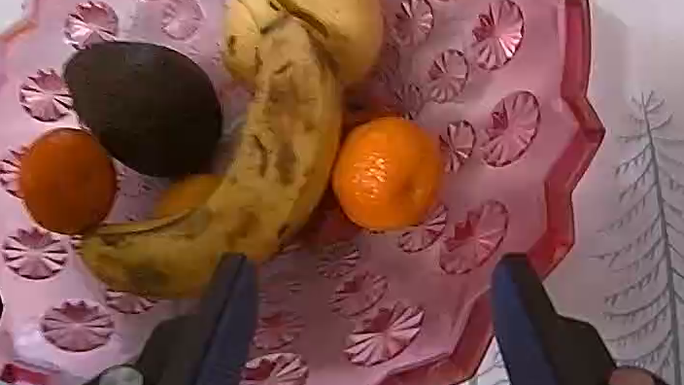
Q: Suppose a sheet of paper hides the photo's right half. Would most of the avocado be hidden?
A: No
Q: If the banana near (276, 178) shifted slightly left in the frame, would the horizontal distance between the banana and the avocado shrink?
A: Yes
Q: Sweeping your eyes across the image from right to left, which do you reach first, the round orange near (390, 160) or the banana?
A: The round orange
